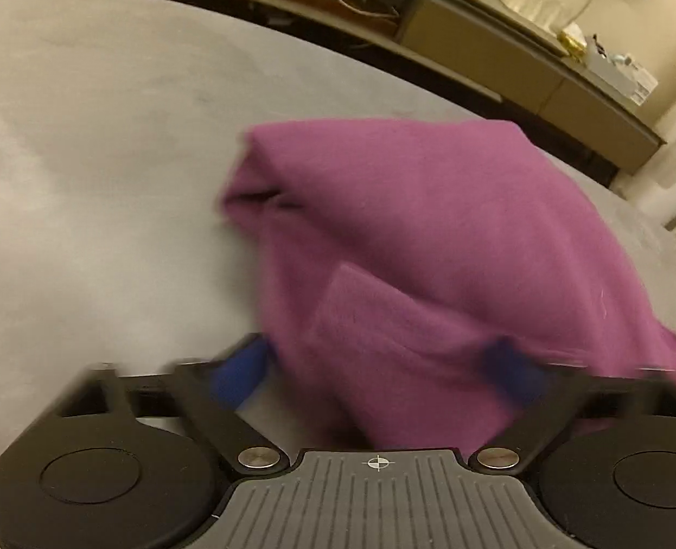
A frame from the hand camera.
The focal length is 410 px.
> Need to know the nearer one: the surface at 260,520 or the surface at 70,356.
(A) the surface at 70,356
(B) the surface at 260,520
B
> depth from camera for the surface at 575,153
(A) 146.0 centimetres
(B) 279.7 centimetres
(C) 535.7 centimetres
A
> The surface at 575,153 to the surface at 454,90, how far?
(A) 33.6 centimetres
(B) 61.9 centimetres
B
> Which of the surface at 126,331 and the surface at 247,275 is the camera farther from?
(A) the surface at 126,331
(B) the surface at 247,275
B
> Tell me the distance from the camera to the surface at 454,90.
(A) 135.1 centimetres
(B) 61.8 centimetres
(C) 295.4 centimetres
A
